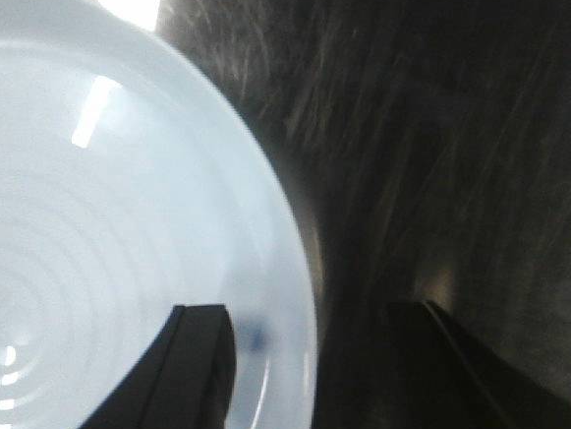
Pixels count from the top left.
### Depth reading at the surface at [132, 308]? Report lengths in cm. Answer in a sentence.
It's about 14.9 cm away.

### What's the extra depth of the surface at [40, 115] beyond the surface at [413, 380]? Report lengths in cm. Answer in a sentence.
I'd say 6.9 cm.

### closest to cam between the surface at [223, 108] and the surface at [213, 58]? Answer in a sentence.
The surface at [223, 108] is nearer.

### From the camera, how far is the surface at [52, 382]? Report lengths in cm. Answer in a sentence.
The depth is 15.0 cm.

### Give the depth of the surface at [453, 64] relative to the camera. Report lengths in cm. Tell me briefly.
Depth: 14.4 cm.

